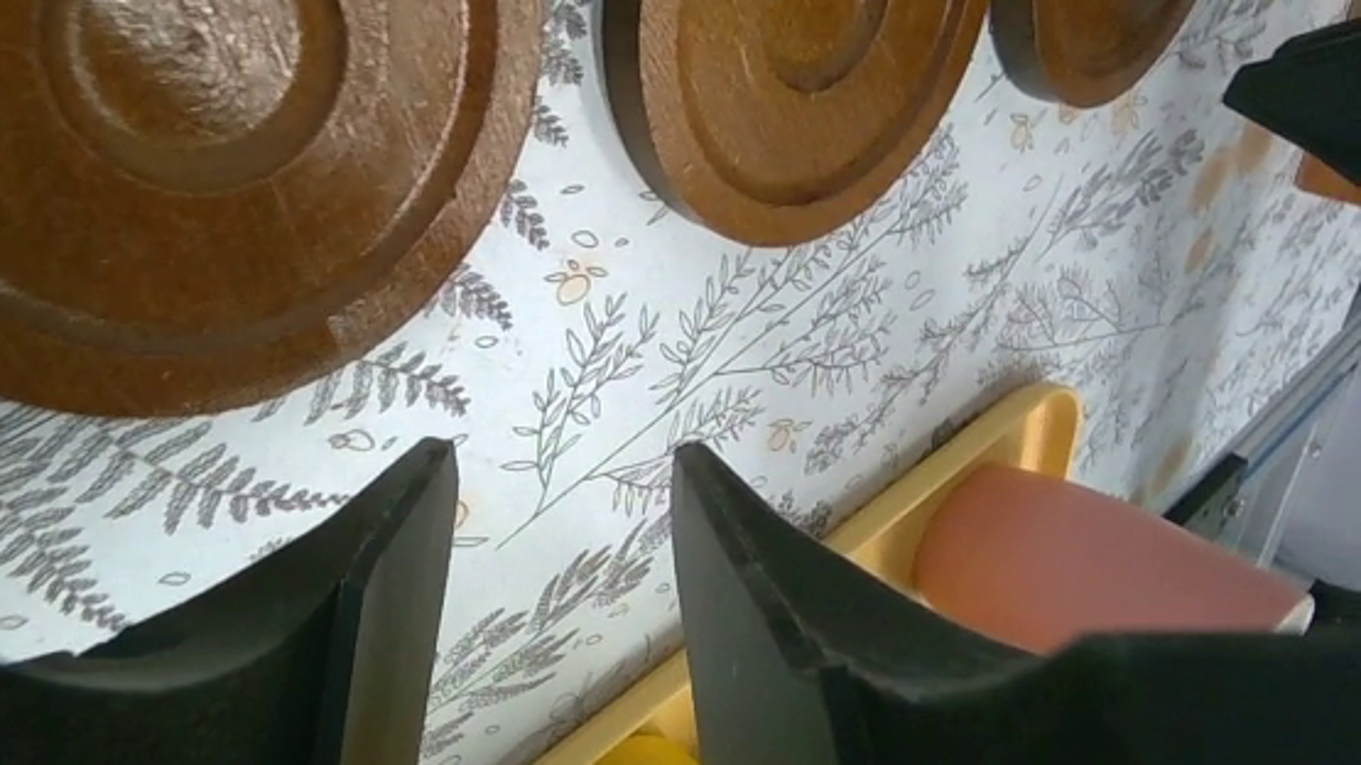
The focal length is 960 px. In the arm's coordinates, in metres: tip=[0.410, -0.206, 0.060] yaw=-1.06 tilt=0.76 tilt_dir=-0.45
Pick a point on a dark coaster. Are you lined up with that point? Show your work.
Dark coaster: pixel (163, 25)
Where the gripper would land, going straight down: (416, 345)
Gap right in the picture ≈ -0.037 m
Gap up in the picture ≈ 0.063 m
Picture right, in the arm's axes = (cos(yaw), sin(yaw)) = (cos(-1.06), sin(-1.06)) = (0.489, -0.872)
Picture up, in the arm's axes = (-sin(yaw), cos(yaw)) = (0.872, 0.489)
Move = gap right × picture right + gap up × picture up = -0.037 × (0.489, -0.872) + 0.063 × (0.872, 0.489) = (0.037, 0.063) m
New position = tip + move = (0.410, -0.206) + (0.037, 0.063) = (0.447, -0.143) m
Distance to move = √(0.037² + 0.063²) = 0.073 m
Lined up (within 0.02 m)? 0.073 ≥ 0.02, so no
